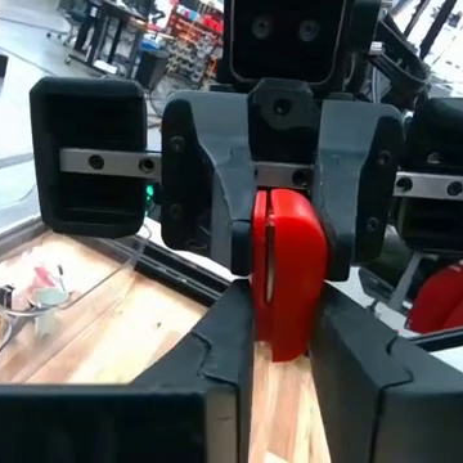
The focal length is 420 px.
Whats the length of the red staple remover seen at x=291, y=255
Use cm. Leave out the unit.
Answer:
4.0
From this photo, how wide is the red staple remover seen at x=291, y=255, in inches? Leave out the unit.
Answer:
0.6
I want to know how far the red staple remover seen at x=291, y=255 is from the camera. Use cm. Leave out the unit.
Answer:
9.1
